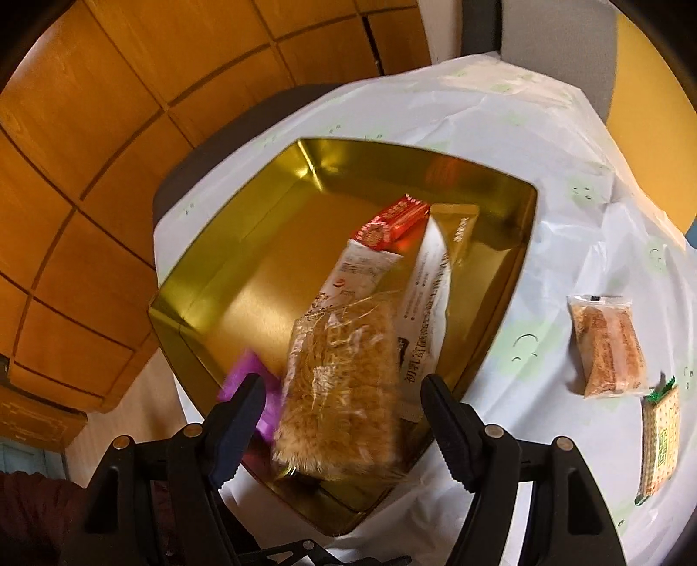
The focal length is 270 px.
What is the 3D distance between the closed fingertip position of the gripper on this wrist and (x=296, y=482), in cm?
8.3

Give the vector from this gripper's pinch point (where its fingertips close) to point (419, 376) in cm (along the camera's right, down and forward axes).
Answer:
(4.4, 0.7, 2.0)

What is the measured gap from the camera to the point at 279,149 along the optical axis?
1.181 feet

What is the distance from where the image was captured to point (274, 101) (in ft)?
1.74

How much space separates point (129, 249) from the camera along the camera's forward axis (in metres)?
0.66

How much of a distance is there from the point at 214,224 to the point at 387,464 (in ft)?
0.81

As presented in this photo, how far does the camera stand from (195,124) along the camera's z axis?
54.4 centimetres

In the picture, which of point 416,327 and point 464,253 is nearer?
point 416,327

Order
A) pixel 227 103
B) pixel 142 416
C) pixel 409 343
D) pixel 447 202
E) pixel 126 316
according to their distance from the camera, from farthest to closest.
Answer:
pixel 142 416
pixel 126 316
pixel 227 103
pixel 447 202
pixel 409 343

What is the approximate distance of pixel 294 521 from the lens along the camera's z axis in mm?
139

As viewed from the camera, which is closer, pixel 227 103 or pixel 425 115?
pixel 425 115

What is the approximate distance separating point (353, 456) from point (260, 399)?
51mm

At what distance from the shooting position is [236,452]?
0.241 ft

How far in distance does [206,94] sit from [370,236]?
0.72 m

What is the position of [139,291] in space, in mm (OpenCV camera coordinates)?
(-741, -46, 774)

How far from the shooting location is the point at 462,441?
67 millimetres

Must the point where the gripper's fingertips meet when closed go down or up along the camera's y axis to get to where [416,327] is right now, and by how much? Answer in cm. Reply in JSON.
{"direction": "up", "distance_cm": 2.2}

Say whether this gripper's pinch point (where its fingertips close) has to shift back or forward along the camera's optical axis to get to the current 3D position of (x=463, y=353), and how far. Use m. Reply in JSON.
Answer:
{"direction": "forward", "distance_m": 0.029}

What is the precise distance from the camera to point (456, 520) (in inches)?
4.42

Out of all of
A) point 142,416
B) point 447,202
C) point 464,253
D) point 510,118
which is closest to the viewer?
point 464,253

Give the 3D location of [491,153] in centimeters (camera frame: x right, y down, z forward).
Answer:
(16.3, -16.5, 22.6)

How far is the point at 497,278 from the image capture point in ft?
0.56

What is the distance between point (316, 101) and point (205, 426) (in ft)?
1.88

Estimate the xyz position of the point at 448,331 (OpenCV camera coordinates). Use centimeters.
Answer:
(7.0, 1.8, 16.7)

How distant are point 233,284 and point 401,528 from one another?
0.25 metres

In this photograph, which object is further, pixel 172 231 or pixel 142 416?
pixel 142 416

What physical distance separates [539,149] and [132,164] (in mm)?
885
